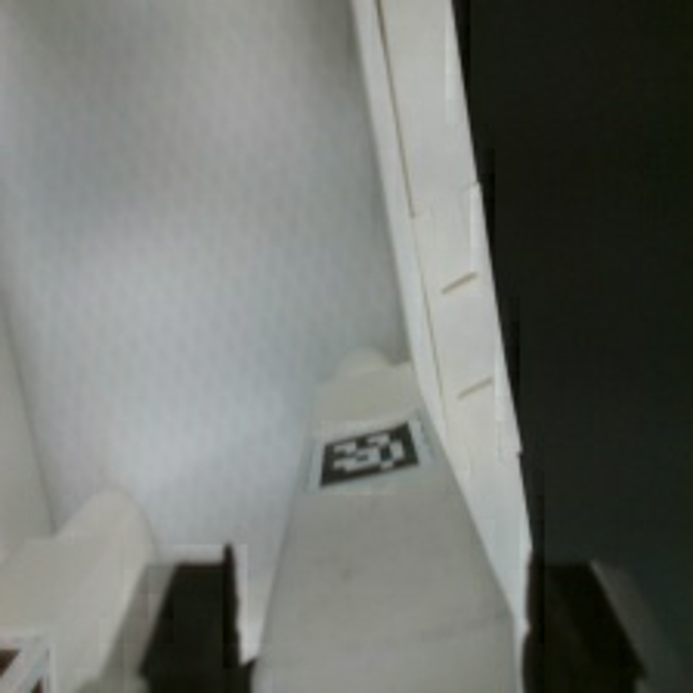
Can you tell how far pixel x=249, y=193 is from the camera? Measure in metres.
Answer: 0.180 metres
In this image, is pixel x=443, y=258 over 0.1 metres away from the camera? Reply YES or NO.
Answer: YES
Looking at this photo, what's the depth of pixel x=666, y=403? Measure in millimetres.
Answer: 188 millimetres
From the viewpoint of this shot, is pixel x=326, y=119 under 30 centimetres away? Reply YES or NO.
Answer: YES
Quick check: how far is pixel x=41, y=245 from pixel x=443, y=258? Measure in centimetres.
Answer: 14.6 centimetres
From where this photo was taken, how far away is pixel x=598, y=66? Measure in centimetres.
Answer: 17.7 centimetres
